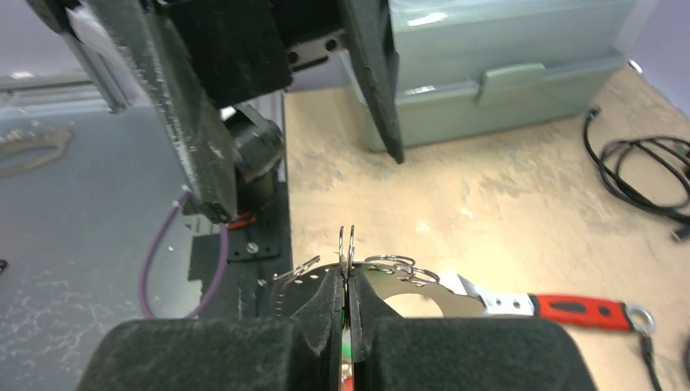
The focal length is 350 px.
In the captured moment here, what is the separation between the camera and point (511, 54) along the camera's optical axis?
475mm

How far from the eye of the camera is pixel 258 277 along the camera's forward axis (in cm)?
44.3

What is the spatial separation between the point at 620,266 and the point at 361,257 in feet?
1.08

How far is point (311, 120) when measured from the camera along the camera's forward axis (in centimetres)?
62.8

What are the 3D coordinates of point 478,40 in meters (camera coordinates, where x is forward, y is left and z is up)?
(0.450, -0.163, 0.204)

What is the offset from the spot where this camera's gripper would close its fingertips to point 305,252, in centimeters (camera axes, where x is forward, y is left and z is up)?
(32.0, 5.9, -4.2)

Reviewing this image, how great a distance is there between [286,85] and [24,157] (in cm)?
63.9

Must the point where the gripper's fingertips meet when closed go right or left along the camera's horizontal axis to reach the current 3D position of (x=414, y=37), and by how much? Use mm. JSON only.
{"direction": "right", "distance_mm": 79}

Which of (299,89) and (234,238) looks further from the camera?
(299,89)

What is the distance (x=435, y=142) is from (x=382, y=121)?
19.23 inches

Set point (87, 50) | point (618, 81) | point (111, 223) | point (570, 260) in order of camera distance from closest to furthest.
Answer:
point (570, 260), point (111, 223), point (87, 50), point (618, 81)

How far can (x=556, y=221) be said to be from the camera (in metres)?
0.49

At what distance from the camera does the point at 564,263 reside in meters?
0.45

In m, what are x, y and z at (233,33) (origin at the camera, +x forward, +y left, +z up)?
(0.154, 0.052, 0.073)

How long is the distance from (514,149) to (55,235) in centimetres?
69.5

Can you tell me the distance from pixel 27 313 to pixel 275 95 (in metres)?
0.48

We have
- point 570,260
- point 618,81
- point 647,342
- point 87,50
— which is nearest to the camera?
point 647,342

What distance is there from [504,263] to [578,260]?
0.10 metres

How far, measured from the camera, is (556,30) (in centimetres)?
46.9

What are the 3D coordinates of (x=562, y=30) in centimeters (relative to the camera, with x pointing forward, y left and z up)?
(47.1, -28.5, 22.9)

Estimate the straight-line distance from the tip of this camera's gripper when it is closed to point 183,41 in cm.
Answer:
11.8

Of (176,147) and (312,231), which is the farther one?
(312,231)

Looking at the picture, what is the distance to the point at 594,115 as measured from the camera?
61.6cm

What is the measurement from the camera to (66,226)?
0.49 m

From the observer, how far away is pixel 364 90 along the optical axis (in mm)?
129

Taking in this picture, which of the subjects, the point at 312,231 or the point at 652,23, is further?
the point at 652,23

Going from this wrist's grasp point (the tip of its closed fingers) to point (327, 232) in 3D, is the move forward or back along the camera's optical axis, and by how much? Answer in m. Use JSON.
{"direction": "forward", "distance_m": 0.337}
